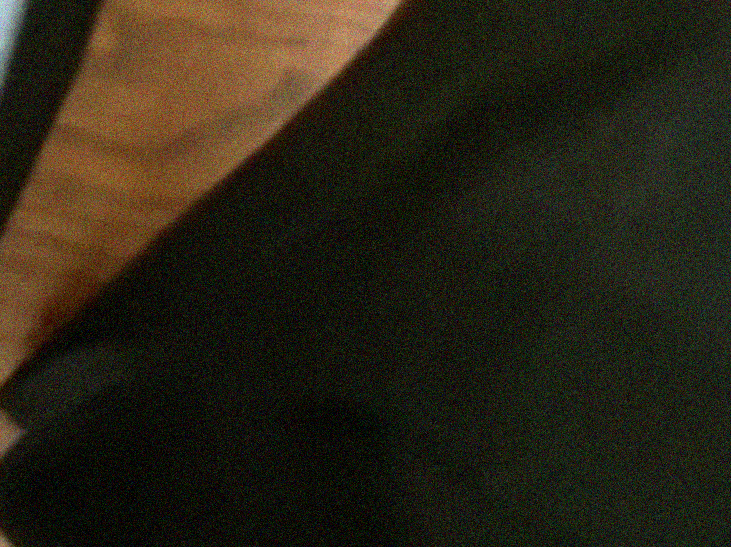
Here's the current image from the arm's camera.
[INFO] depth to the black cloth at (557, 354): 20 centimetres
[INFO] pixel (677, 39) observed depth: 19 centimetres
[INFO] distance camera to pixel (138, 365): 19 centimetres
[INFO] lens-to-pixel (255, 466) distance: 20 centimetres
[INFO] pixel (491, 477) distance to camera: 20 centimetres
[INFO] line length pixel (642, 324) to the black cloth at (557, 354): 2 centimetres
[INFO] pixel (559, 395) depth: 20 centimetres
